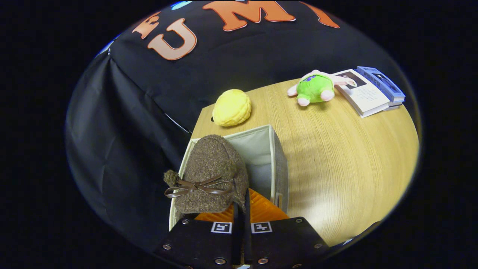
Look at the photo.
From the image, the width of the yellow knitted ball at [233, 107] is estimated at 140 millimeters.
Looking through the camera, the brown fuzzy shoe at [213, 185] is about 118 millimeters away.
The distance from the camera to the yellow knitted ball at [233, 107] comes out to 417 millimeters.
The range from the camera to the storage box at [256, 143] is 230 millimeters.
